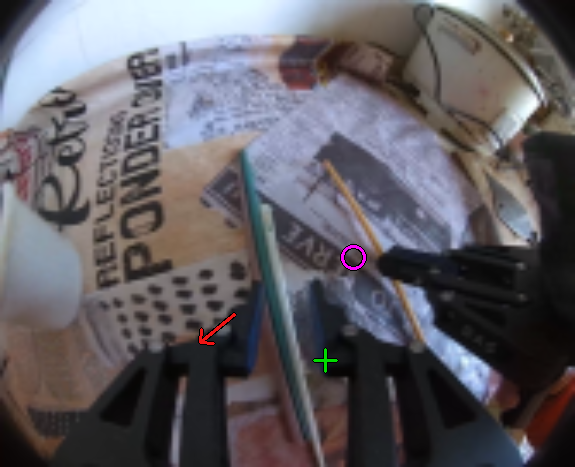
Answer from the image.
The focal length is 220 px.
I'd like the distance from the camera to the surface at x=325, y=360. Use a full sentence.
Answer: Seen from the camera, the surface at x=325, y=360 lies at a depth of 2.7 inches.
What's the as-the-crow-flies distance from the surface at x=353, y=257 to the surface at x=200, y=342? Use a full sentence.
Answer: The surface at x=353, y=257 and the surface at x=200, y=342 sit about 4.9 inches from each other.
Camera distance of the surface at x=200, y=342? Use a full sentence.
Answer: The distance from the camera to the surface at x=200, y=342 comes out to 2.7 inches.
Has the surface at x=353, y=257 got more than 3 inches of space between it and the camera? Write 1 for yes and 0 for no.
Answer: 1
